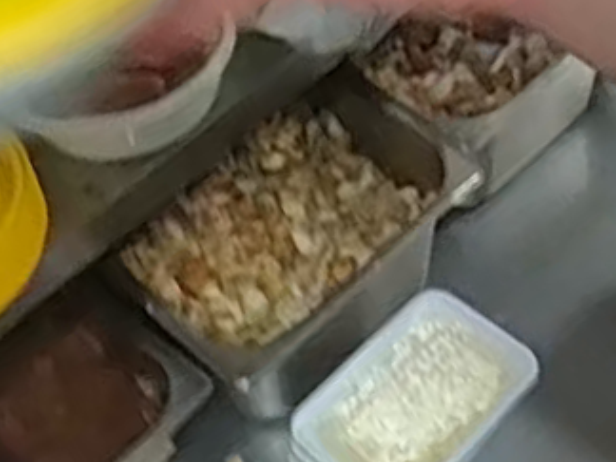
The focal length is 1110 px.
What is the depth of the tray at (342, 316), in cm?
89.6
